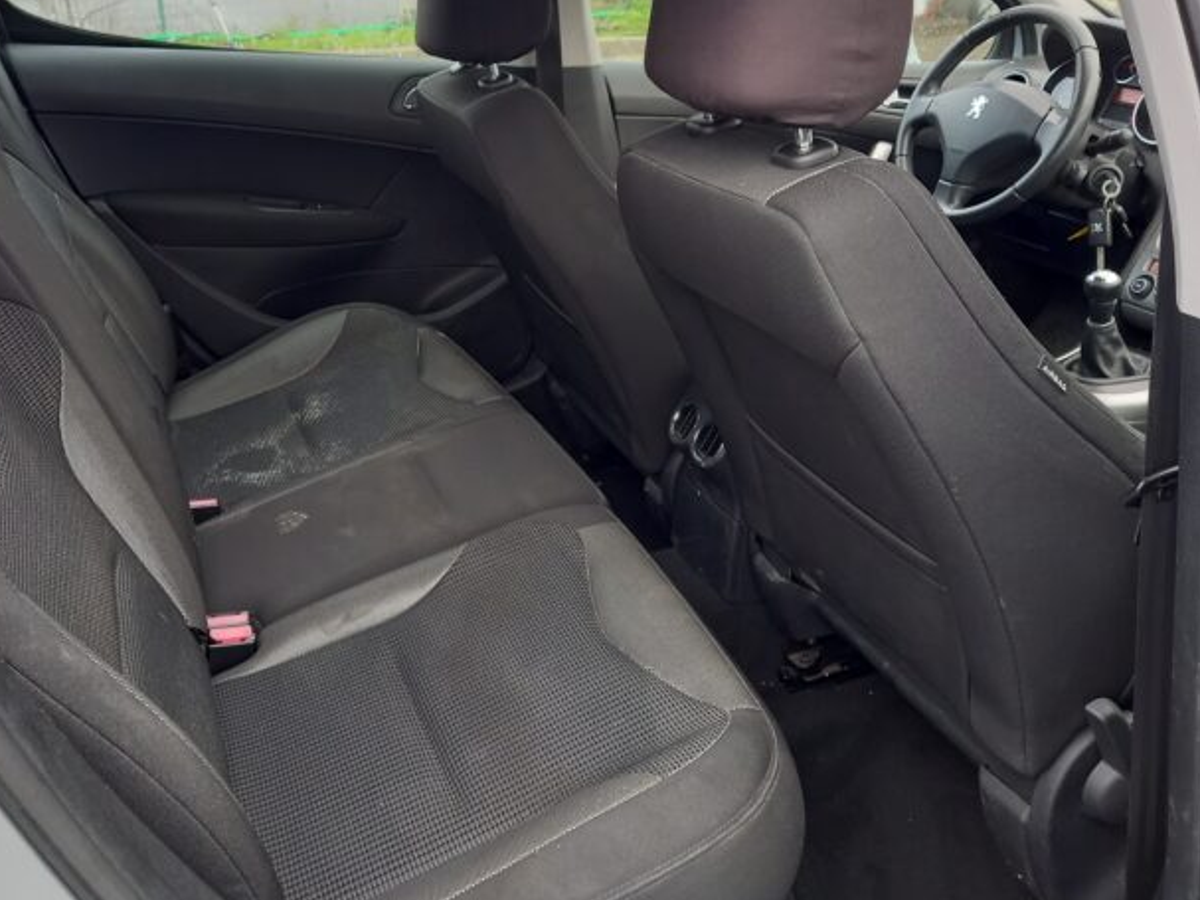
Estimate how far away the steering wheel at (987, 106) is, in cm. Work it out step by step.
Opposite edges: (1093, 34), (932, 196)
Actual size: about 37.4 cm
Size in pixels = sqrt((1093 - 932)^2 + (196 - 34)^2) = 228 px
Focal length: about 1140 px
Depth = focal length * actual size / size in pixels = 1140 * 37.4 / 228 = 187.0 cm
